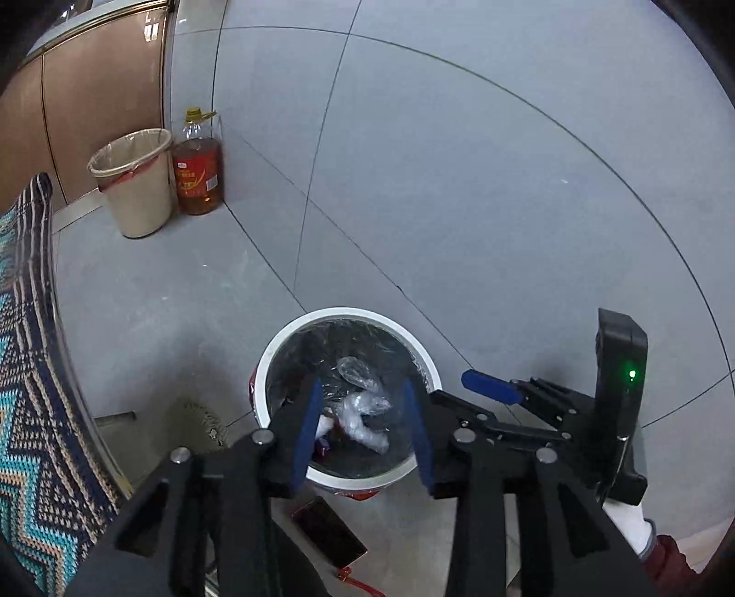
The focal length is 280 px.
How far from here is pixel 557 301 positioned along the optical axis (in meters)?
0.237

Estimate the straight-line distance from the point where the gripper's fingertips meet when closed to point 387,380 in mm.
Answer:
348

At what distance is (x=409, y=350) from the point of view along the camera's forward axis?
41.3 cm

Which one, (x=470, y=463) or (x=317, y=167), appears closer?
(x=470, y=463)

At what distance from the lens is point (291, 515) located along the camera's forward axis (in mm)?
424

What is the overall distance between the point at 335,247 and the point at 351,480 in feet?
1.204

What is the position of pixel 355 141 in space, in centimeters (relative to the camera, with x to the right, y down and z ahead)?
(-1.2, -22.9, 33.6)

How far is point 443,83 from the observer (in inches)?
8.21

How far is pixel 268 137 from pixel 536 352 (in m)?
0.603

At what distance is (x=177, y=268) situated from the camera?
0.660 metres

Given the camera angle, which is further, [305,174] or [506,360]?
[305,174]

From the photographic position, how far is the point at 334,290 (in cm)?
55.4

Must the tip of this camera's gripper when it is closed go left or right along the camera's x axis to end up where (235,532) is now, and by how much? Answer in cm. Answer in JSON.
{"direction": "left", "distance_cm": 2.9}

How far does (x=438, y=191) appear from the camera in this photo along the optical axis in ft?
0.943

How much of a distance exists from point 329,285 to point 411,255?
0.787 ft

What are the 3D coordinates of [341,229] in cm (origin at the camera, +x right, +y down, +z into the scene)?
(-3.7, -13.1, 45.0)

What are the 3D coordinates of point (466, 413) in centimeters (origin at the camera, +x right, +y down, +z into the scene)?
(7.0, 7.1, 17.4)

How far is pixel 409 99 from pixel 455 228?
0.159m

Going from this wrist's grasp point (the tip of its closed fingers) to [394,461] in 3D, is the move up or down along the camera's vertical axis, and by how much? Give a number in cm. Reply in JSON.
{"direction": "down", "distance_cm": 16.4}

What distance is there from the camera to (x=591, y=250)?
18.7 cm

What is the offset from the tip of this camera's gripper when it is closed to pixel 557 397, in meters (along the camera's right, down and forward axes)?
(0.161, 0.038, 0.054)

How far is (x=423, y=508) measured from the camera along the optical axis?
0.492 m

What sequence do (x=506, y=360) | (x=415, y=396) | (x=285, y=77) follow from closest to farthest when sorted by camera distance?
(x=415, y=396)
(x=506, y=360)
(x=285, y=77)

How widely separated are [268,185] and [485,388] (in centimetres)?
58.8

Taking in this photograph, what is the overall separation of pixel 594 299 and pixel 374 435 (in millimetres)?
373

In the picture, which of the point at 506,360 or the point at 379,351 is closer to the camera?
the point at 506,360

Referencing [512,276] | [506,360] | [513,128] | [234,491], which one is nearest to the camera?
[234,491]
